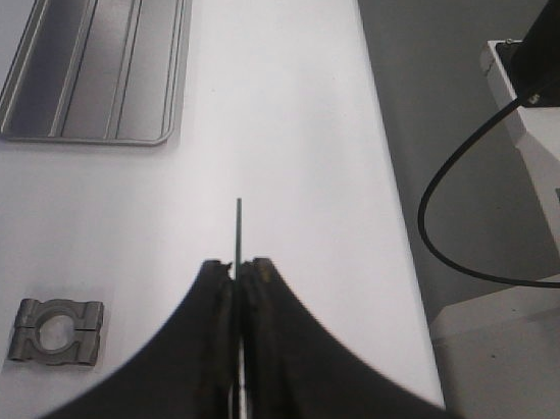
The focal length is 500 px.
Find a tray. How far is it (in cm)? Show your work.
Location: (96, 76)
Endpoints: (17, 49), (184, 58)
Span in the image = sqrt((184 - 17)^2 + (58 - 49)^2) = 167 px
Real span: about 15.1 cm
Depth = focal length * real span / span in the image = 500 * 15.1 / 167 = 45.2 cm
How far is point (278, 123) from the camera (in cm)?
43.4
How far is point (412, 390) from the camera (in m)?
0.318
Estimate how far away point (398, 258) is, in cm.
36.7
